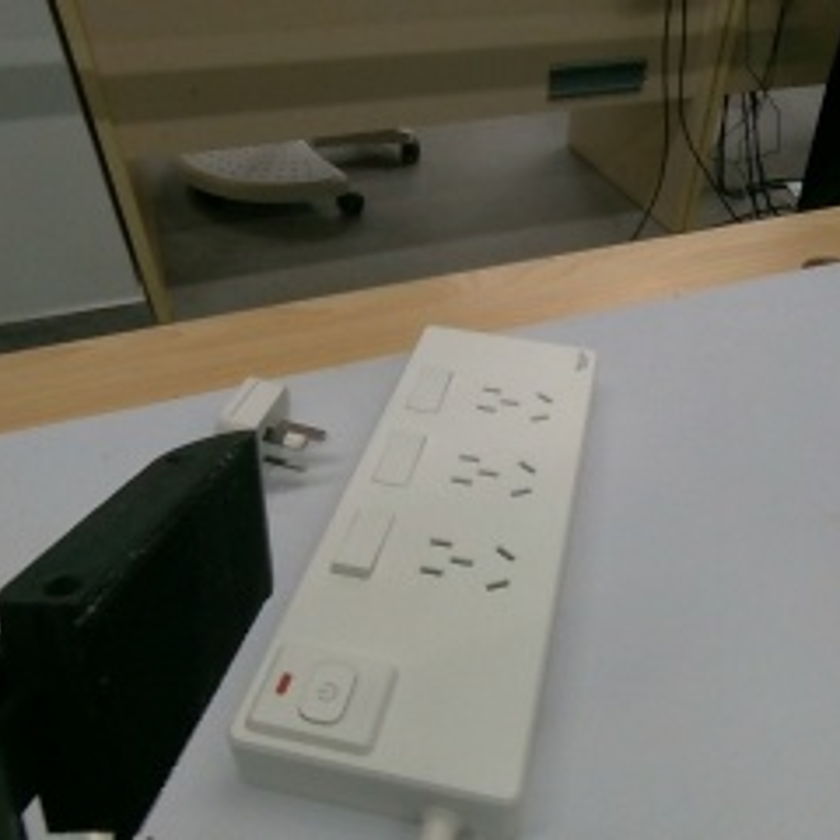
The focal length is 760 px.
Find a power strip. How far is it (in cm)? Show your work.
Pixel: (435, 561)
Opposite edges: (320, 545), (553, 593)
Apparent size = sqrt((553 - 320)**2 + (593 - 545)**2) = 238 px
True size ~ 8.3 cm
Depth = focal length * true size / apparent size = 760 * 8.3 / 238 = 26.5 cm
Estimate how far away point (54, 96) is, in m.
1.120
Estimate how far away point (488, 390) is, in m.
0.337
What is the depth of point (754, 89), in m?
1.632
